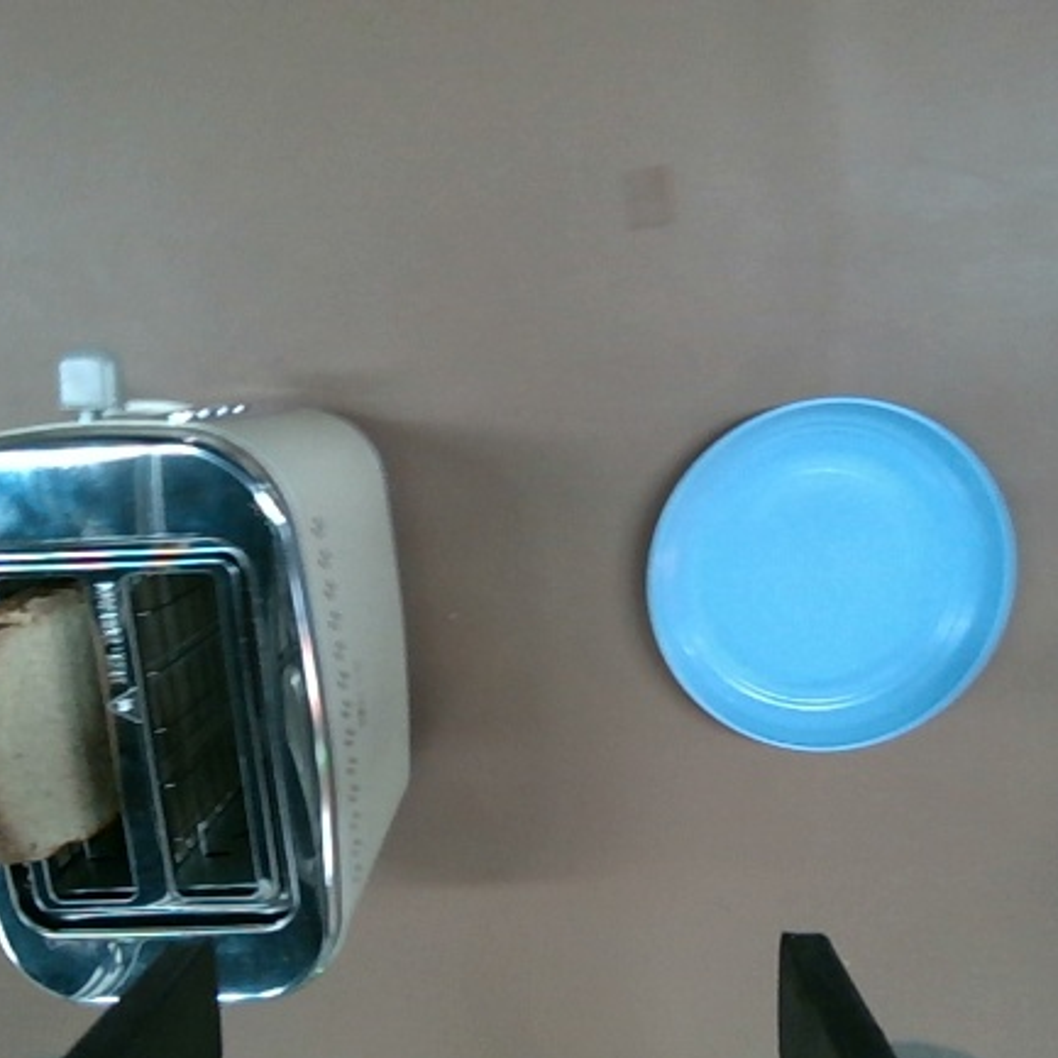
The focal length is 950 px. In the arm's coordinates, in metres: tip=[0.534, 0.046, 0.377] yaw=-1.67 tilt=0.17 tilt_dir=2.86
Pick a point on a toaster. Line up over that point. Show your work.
Toaster: pixel (223, 538)
Where the gripper would land: (566, 535)
Gap right in the picture: about -0.122 m
Gap up in the picture: about 0.036 m
Picture right, in the arm's axes = (cos(yaw), sin(yaw)) = (cos(-1.67), sin(-1.67)) = (-0.099, -0.995)
Picture up, in the arm's axes = (-sin(yaw), cos(yaw)) = (0.995, -0.099)
Move = gap right * picture right + gap up * picture up = -0.122 * (-0.099, -0.995) + 0.036 * (0.995, -0.099) = (0.048, 0.118) m
New position = tip + move = (0.534, 0.046) + (0.048, 0.118) = (0.582, 0.164) m
Length of the move = sqrt(0.048^2 + 0.118^2) = 0.127 m
Lined up before the move (within 0.02 m)? 0.127 >= 0.02, so no
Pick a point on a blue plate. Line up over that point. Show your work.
Blue plate: pixel (831, 555)
Where the gripper would land: (566, 535)
Gap right in the picture: about 0.149 m
Gap up in the picture: about -0.012 m
Picture right, in the arm's axes = (cos(yaw), sin(yaw)) = (cos(-1.67), sin(-1.67)) = (-0.099, -0.995)
Picture up, in the arm's axes = (-sin(yaw), cos(yaw)) = (0.995, -0.099)
Move = gap right * picture right + gap up * picture up = 0.149 * (-0.099, -0.995) + (-0.012) * (0.995, -0.099) = (-0.027, -0.147) m
New position = tip + move = (0.534, 0.046) + (-0.027, -0.147) = (0.507, -0.101) m
Length of the move = sqrt((-0.027)^2 + (-0.147)^2) = 0.149 m
Lined up before the move (within 0.02 m)? 0.149 >= 0.02, so no
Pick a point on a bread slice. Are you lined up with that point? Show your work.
Bread slice: pixel (15, 731)
Where the gripper would land: (566, 535)
Gap right in the picture: about -0.197 m
Gap up in the picture: about -0.030 m
Picture right, in the arm's axes = (cos(yaw), sin(yaw)) = (cos(-1.67), sin(-1.67)) = (-0.099, -0.995)
Picture up, in the arm's axes = (-sin(yaw), cos(yaw)) = (0.995, -0.099)
Move = gap right * picture right + gap up * picture up = -0.197 * (-0.099, -0.995) + (-0.030) * (0.995, -0.099) = (-0.010, 0.199) m
New position = tip + move = (0.534, 0.046) + (-0.010, 0.199) = (0.524, 0.245) m
Length of the move = sqrt((-0.010)^2 + 0.199^2) = 0.199 m
Lined up (within 0.02 m)? 0.199 >= 0.02, so no
